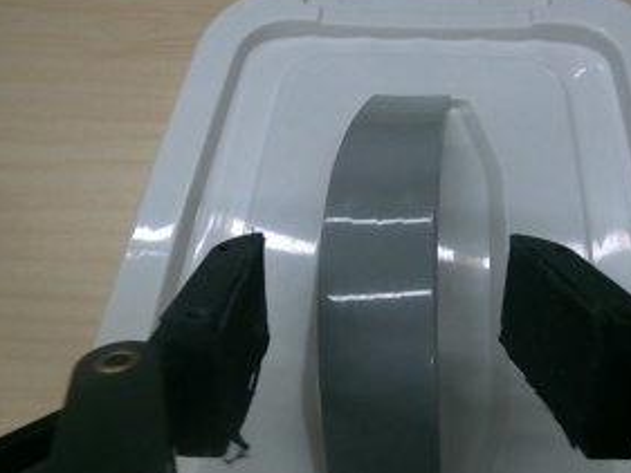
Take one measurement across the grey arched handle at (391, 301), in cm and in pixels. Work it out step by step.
Physical span ≈ 2.4 cm
Edges: (317, 300), (436, 302)
Span in pixels = sqrt((436 - 317)^2 + (302 - 300)^2) = 119 px
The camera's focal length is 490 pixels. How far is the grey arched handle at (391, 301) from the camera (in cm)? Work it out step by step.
Depth = focal length * physical span / span in pixels = 490 * 2.4 / 119 = 9.9 cm
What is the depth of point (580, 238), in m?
0.15
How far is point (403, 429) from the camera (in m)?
0.10
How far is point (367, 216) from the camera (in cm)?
10.9
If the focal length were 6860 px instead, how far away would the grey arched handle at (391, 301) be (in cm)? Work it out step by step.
Depth = focal length * physical span / span in pixels = 6860 * 2.4 / 119 = 138.4 cm
